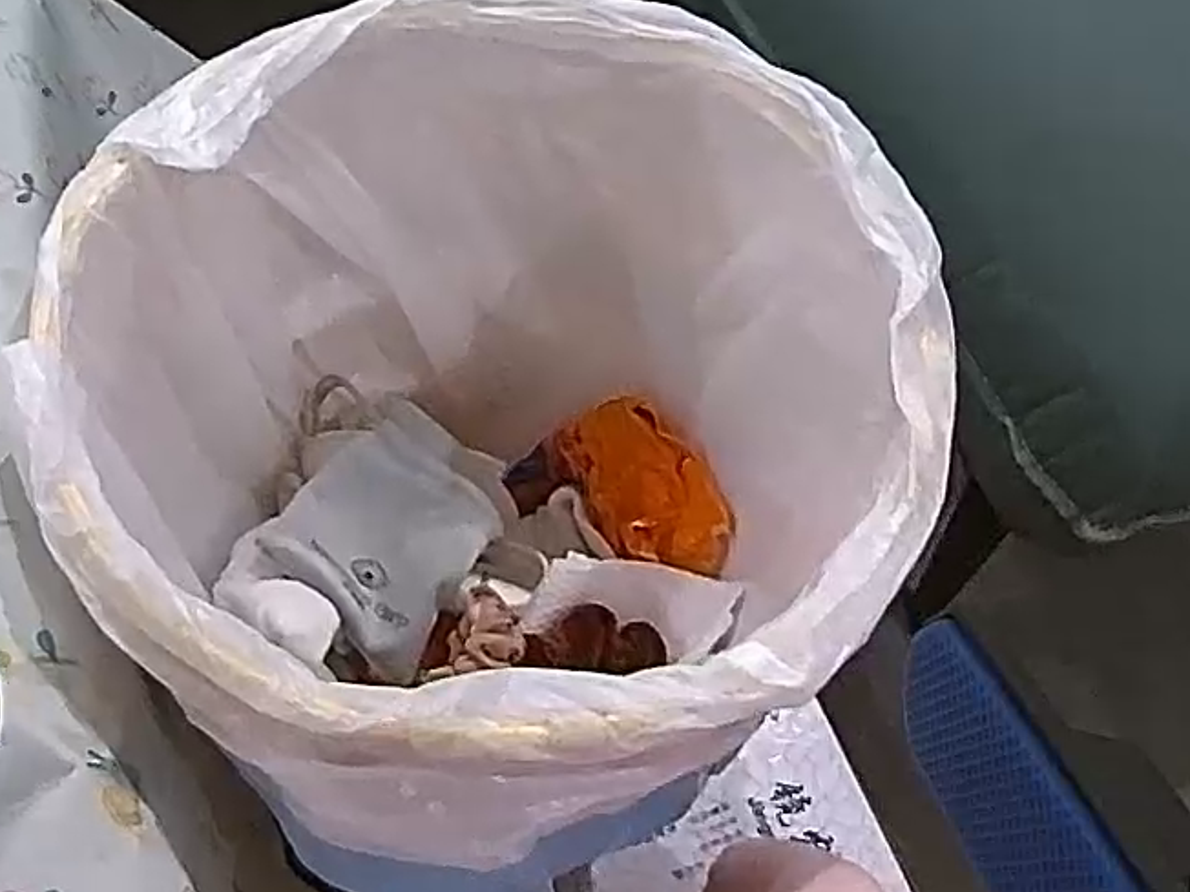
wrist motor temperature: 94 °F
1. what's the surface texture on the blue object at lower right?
It has a fine grid of small raised or dimpled marks.
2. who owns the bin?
Can't tell from the photo
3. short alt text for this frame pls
Looking down into a lined trash bin
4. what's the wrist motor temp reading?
94 °F
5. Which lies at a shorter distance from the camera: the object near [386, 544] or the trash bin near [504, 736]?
The trash bin
